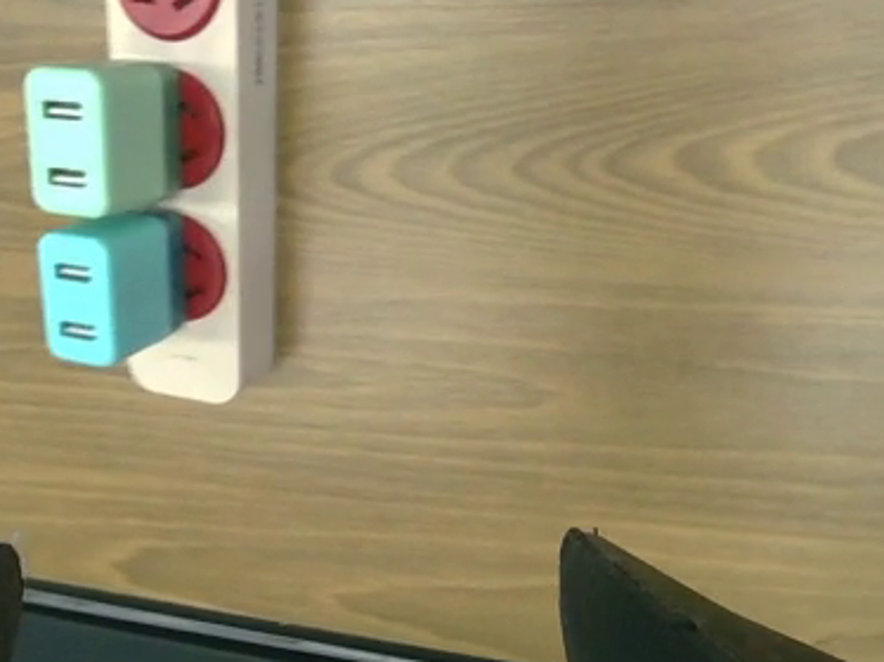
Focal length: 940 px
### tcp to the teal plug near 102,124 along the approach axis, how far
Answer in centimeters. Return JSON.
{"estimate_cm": 14.7}

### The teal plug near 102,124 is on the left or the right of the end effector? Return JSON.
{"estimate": "left"}

